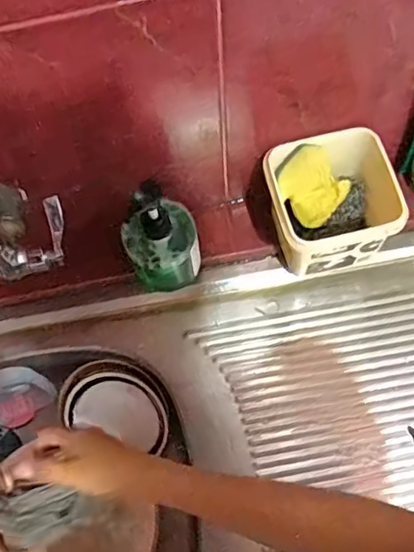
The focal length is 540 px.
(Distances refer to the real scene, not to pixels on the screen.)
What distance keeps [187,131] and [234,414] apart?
12.21 inches

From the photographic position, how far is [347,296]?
0.681 metres

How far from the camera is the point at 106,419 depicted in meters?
0.711

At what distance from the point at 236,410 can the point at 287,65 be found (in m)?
0.359

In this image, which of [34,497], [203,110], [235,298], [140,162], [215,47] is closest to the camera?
[34,497]

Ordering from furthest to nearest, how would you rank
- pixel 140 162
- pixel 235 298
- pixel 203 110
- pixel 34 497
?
pixel 235 298 → pixel 140 162 → pixel 203 110 → pixel 34 497

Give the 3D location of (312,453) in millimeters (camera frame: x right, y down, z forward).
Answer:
(120, 202, 585)

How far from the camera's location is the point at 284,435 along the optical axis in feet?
1.957

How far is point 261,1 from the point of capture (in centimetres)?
45.2

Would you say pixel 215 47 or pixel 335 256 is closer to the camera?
pixel 215 47

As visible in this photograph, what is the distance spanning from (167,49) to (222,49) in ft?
0.153

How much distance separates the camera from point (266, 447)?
0.591m

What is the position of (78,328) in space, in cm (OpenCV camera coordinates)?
(-16.1, 6.8, 67.7)

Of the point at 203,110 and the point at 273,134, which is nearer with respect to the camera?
the point at 203,110

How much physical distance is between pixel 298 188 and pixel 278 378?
0.729 feet

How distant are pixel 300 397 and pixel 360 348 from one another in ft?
0.326

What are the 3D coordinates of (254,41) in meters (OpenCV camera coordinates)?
(0.041, -0.195, 0.488)

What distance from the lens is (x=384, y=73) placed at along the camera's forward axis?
557 mm

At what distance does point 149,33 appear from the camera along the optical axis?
45.3 centimetres

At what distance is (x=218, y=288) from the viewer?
0.670 metres

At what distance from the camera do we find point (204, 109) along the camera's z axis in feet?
1.794

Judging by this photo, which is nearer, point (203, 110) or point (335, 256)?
point (203, 110)

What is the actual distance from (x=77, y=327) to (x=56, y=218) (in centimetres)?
18.7
